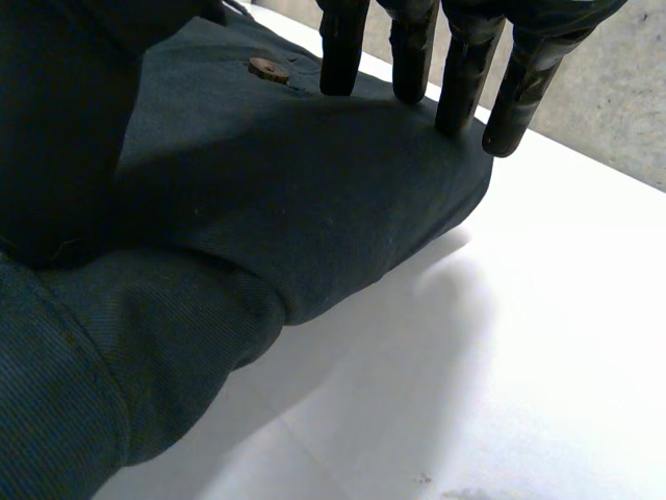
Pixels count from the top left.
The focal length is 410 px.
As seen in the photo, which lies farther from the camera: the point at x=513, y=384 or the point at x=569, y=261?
The point at x=569, y=261
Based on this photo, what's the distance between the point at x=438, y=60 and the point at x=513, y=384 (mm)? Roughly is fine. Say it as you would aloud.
Five hundred sixty-six millimetres
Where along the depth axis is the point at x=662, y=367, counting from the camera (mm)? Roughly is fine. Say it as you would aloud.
One hundred ninety-four millimetres
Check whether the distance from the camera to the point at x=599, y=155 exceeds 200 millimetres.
Yep
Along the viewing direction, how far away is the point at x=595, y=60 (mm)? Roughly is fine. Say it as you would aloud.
Four hundred eighty-seven millimetres
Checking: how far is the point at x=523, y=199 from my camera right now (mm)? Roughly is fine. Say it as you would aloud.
Three hundred twenty-three millimetres
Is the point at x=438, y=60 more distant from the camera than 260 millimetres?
Yep
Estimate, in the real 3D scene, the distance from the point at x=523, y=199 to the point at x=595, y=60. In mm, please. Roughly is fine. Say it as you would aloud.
Two hundred ninety-seven millimetres
